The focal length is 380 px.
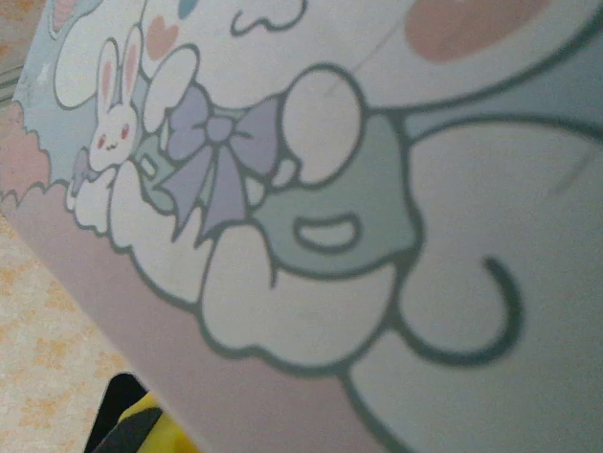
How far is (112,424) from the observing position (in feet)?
0.58

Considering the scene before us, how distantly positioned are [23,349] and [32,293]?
0.09 m

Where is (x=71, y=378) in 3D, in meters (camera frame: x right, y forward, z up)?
(-0.377, 0.615, -0.249)

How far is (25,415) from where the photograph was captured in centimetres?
59.3

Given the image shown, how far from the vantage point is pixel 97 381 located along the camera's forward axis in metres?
0.63

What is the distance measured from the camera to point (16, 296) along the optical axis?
0.60m

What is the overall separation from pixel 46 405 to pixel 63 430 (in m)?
0.05

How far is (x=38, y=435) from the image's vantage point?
596 millimetres

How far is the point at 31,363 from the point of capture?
60.0 centimetres

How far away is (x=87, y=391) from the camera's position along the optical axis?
2.035 feet

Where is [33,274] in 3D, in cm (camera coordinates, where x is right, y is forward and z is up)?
(-43.8, 61.0, -7.8)

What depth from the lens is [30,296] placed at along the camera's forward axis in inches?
23.90

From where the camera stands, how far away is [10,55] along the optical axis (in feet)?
1.83

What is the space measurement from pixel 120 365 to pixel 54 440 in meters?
0.14

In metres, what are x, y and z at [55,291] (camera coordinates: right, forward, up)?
(-0.407, 0.618, -0.107)
